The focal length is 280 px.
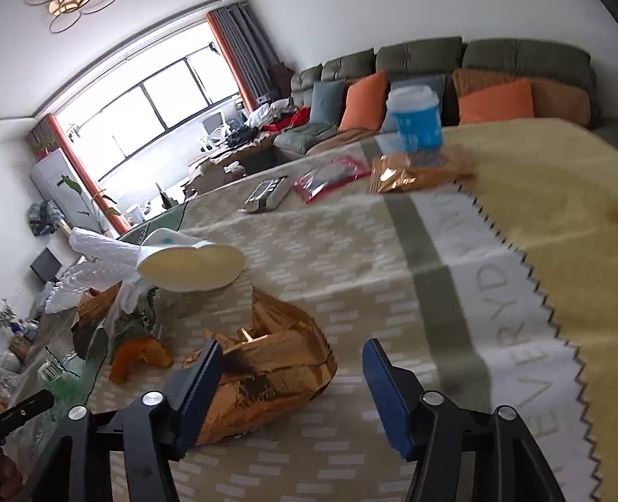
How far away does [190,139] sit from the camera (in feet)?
13.961

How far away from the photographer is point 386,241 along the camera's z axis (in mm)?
188

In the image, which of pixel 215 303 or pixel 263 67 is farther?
pixel 263 67

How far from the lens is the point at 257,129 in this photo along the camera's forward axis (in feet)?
8.819

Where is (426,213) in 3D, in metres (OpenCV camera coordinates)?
(0.089, -0.029, 0.193)

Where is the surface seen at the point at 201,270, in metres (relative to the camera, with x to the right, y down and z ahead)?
(-0.079, 0.014, 0.192)

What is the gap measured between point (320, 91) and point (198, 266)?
2.209 m

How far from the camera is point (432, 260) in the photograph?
0.158 metres

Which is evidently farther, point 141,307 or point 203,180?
point 203,180

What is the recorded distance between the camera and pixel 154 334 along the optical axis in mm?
169

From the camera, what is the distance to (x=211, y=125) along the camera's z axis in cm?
371.8

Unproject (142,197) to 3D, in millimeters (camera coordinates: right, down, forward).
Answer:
(-2888, -1005, 4115)

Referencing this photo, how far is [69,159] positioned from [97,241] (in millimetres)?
3876

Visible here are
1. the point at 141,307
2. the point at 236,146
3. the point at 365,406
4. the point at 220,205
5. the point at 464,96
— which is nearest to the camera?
the point at 365,406

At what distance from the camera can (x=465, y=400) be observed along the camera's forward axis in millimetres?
86

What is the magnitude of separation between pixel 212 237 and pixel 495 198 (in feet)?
0.909

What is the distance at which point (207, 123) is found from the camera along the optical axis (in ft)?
12.087

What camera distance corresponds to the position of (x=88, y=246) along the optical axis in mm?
183

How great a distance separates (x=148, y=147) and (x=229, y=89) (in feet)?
5.813

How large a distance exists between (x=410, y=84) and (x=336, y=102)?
0.778 meters

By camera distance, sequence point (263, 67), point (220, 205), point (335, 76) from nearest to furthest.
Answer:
point (220, 205)
point (335, 76)
point (263, 67)

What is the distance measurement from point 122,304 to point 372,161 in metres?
0.281

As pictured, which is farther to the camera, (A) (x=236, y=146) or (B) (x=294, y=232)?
(A) (x=236, y=146)
